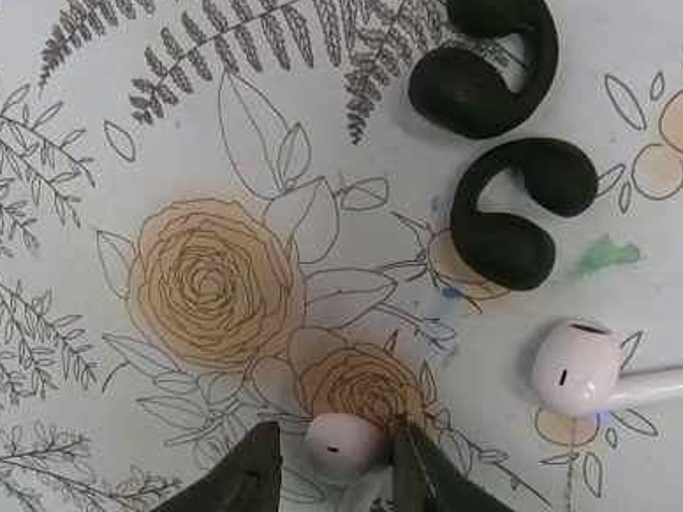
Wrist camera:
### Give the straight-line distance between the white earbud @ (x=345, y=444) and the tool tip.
3 millimeters

